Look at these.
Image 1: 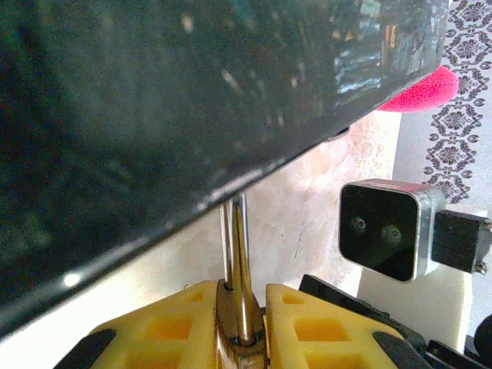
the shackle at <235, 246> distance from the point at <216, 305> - 1.8cm.
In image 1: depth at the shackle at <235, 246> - 8.8cm.
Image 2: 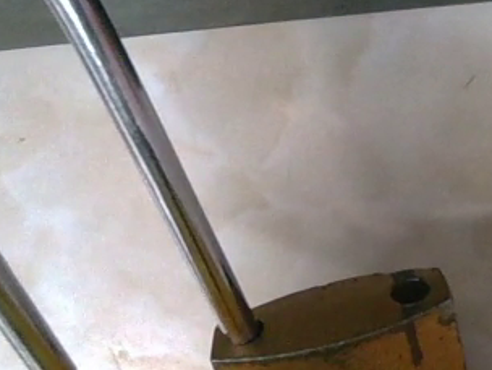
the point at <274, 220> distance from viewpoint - 10.3cm.
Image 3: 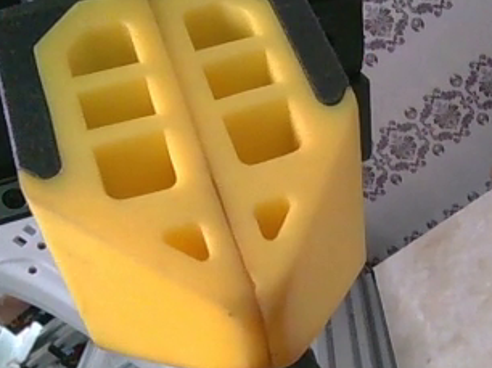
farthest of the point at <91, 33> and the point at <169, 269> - The point at <91, 33>.
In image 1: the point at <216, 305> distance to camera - 7.6cm.
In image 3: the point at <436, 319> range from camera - 56.6cm.
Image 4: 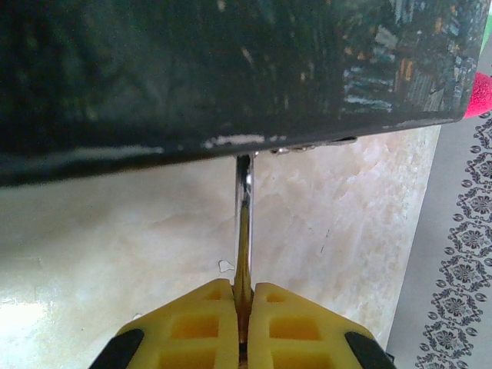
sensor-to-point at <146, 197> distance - 12.5cm.
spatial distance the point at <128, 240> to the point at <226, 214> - 5.5cm.
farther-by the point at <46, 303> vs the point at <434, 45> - 2.3cm.
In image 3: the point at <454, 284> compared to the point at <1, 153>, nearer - The point at <1, 153>.
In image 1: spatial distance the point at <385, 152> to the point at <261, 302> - 32.6cm.
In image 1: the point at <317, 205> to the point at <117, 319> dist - 21.8cm.
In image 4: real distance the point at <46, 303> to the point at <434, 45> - 14.6cm.
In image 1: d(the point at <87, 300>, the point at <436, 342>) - 14.5cm.
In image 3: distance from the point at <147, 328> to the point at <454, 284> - 54.1cm.
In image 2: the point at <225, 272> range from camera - 8.1cm.
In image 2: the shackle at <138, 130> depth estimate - 7.1cm.
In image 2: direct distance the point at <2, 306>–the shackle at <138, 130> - 2.5cm.
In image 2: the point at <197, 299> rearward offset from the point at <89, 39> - 4.3cm.
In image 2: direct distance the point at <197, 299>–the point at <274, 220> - 1.9cm.
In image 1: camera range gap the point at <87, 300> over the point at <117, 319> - 4.1cm.
